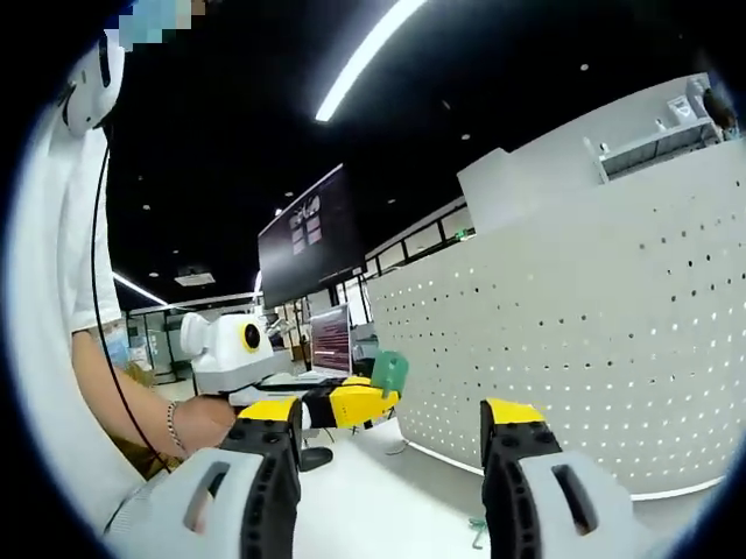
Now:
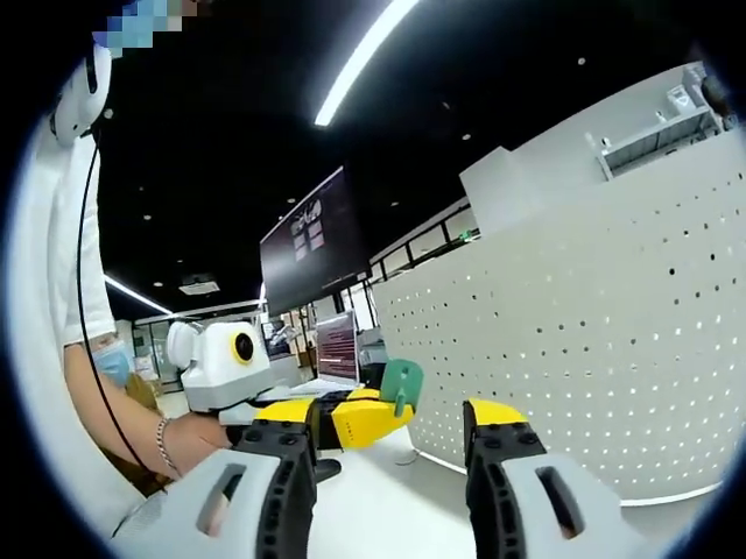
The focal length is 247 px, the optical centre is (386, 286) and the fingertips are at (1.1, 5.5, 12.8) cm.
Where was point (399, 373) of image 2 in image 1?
[388, 364]
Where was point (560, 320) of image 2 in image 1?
[558, 315]
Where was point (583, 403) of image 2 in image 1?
[582, 396]
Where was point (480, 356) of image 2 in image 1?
[473, 349]
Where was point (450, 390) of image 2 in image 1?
[445, 382]
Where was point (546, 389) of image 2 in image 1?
[545, 382]
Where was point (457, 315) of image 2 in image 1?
[449, 309]
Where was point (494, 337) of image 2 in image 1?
[490, 330]
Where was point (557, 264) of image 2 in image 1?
[553, 262]
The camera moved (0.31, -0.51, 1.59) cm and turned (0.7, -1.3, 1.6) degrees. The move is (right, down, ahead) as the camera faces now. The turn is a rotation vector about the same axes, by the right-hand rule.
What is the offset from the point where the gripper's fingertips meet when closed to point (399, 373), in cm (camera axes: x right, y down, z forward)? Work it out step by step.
In image 1: (388, 364)
Lens distortion: too large to triangulate
Depth by eye ≈ 14.6 cm
Right of the camera ≈ 0.8 cm
Down from the camera ≈ 5.4 cm
From the fingertips = (right, down, depth) - fingertips = (0.8, 5.4, 14.6) - (1.1, 5.5, 12.8) = (-0.3, -0.1, 1.8) cm
Between the fingers? no
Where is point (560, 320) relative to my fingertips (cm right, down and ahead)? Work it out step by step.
In image 1: (558, 315)
Lens distortion: too large to triangulate
Depth by eye ≈ 20.0 cm
Right of the camera ≈ 17.2 cm
Down from the camera ≈ 3.5 cm
From the fingertips = (right, down, depth) - fingertips = (17.2, 3.5, 20.0) - (1.1, 5.5, 12.8) = (16.1, -2.0, 7.2) cm
Between the fingers? no
